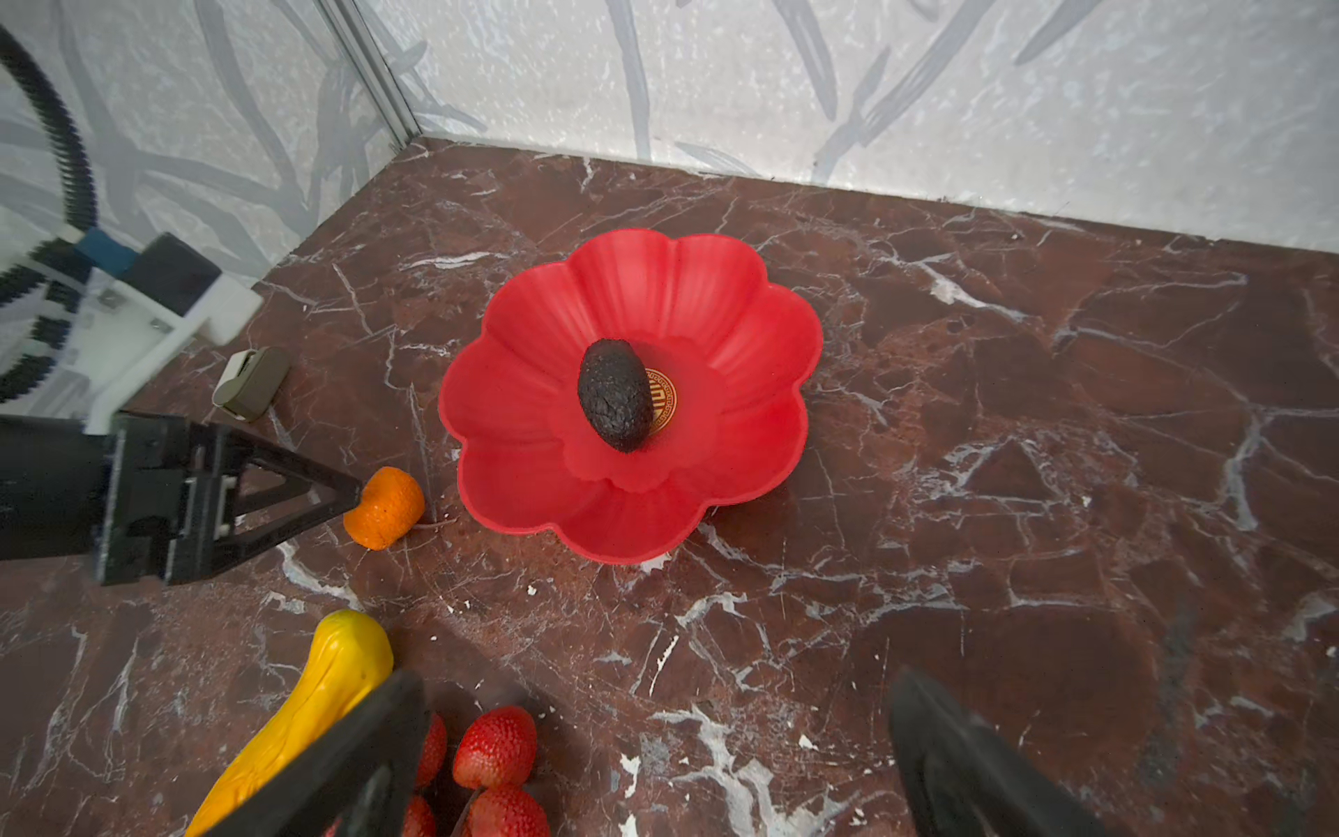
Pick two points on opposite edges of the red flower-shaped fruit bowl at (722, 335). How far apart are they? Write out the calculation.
True span ≈ 24.6 cm
Edges: (460, 492), (794, 293)
Span in the image = sqrt((794 - 460)^2 + (492 - 293)^2) = 389 px
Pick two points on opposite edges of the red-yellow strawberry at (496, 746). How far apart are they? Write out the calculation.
True span ≈ 3.7 cm
Edges: (457, 750), (536, 743)
Span in the image = sqrt((536 - 457)^2 + (750 - 743)^2) = 79 px
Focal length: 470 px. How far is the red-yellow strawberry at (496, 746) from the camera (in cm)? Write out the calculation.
Depth = focal length * true span / span in the image = 470 * 3.7 / 79 = 22.0 cm
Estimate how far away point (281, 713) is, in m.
0.25
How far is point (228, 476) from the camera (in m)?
0.23
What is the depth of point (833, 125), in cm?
44.1
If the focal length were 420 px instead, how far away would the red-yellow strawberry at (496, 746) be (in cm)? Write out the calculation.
Depth = focal length * true span / span in the image = 420 * 3.7 / 79 = 19.7 cm
